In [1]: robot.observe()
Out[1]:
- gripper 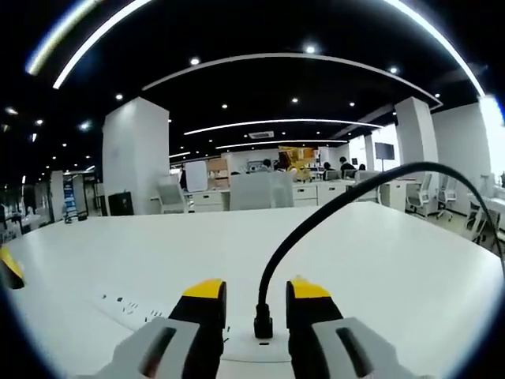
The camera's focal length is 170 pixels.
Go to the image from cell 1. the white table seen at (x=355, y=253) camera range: 0.8 feet
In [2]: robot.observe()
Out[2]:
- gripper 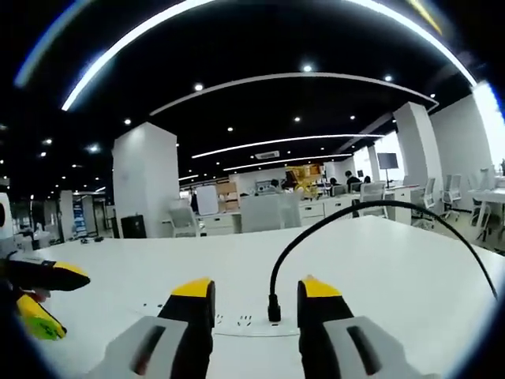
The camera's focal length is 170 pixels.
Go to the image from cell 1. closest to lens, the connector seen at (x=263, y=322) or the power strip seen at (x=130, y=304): The connector
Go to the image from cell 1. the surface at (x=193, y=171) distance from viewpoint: 6.9 feet
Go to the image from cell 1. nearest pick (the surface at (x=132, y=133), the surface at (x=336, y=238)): The surface at (x=336, y=238)
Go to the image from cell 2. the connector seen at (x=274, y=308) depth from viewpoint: 0.6 feet
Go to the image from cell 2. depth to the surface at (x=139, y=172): 7.5 feet
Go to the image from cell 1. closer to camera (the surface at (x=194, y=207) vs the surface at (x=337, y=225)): The surface at (x=337, y=225)
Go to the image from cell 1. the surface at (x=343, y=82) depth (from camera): 8.2 feet
